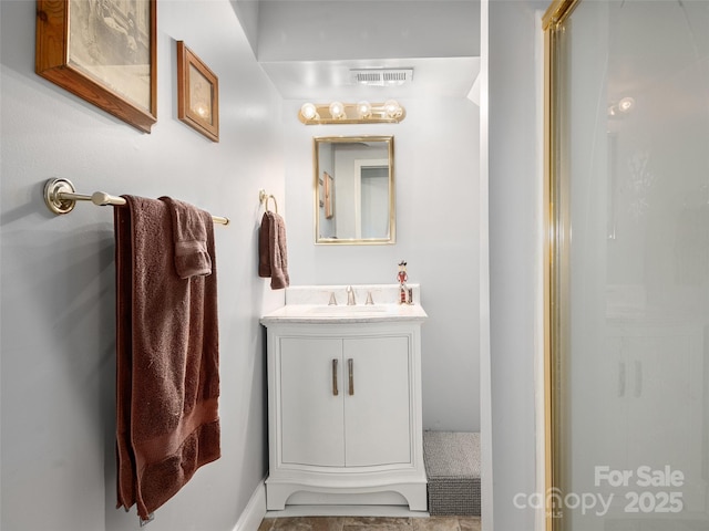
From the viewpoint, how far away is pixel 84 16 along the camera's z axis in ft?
2.82

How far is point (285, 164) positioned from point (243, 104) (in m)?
0.81

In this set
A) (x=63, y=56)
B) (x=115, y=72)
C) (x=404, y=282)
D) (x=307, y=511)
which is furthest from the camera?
(x=404, y=282)

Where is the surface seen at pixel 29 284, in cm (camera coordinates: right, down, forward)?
(-56, 3, 75)

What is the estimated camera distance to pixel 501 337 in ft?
4.35

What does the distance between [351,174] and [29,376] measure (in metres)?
2.19

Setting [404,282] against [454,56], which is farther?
[404,282]

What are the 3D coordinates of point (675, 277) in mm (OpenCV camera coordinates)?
(556, 20, 756)

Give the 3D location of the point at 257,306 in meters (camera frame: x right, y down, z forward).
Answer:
(-0.47, 0.20, 2.11)

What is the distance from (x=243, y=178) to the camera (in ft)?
6.29

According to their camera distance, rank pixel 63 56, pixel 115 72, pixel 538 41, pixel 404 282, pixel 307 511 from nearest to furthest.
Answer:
pixel 63 56, pixel 115 72, pixel 538 41, pixel 307 511, pixel 404 282

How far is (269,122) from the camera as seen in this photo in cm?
241

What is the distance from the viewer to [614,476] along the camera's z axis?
0.95 metres

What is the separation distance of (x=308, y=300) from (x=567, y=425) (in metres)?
1.78

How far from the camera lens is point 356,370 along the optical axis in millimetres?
2109

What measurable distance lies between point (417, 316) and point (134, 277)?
4.67 feet

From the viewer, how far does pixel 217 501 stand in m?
1.59

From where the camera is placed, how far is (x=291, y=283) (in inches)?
110

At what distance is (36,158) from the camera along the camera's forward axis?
2.55 ft

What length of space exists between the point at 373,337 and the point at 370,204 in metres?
0.95

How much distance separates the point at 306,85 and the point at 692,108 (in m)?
2.15

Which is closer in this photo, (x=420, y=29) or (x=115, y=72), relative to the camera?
(x=115, y=72)

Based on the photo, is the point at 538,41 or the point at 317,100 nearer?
the point at 538,41
